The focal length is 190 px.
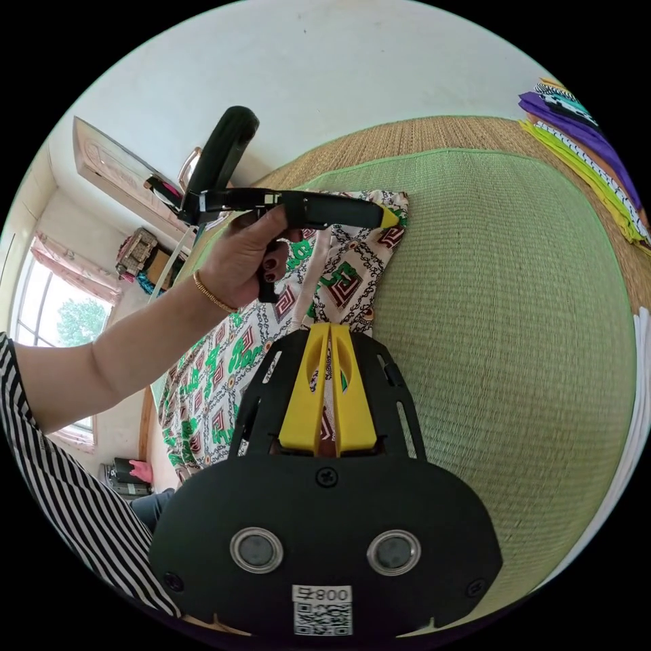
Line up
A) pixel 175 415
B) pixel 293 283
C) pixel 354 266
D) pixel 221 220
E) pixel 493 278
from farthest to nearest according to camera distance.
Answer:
pixel 221 220
pixel 175 415
pixel 293 283
pixel 354 266
pixel 493 278

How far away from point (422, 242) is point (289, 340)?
0.164 m

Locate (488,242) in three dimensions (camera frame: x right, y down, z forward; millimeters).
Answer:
(153, -83, 129)

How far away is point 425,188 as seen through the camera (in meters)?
0.189

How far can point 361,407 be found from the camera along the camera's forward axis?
70mm

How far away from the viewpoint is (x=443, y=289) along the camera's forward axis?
141mm

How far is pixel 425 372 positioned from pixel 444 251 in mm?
115

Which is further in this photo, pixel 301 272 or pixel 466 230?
pixel 301 272

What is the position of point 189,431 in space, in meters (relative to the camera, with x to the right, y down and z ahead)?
(-0.246, 0.180, 0.257)

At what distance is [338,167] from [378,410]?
45.8 centimetres

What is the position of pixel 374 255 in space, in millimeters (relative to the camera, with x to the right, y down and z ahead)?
(48, -77, 183)

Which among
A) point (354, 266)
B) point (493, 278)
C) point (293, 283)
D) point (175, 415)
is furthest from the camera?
point (175, 415)

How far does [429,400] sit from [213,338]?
358 millimetres

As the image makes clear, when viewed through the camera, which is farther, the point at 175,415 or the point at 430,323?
the point at 175,415

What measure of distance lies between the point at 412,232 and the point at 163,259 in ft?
7.959

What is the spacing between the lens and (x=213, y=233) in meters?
0.680

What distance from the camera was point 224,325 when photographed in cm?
31.6

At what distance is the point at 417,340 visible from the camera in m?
0.141

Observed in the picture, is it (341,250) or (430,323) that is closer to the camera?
(430,323)

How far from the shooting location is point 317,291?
0.670 feet

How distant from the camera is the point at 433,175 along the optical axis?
18.9cm

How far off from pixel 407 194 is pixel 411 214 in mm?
45

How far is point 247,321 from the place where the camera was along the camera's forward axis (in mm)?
270
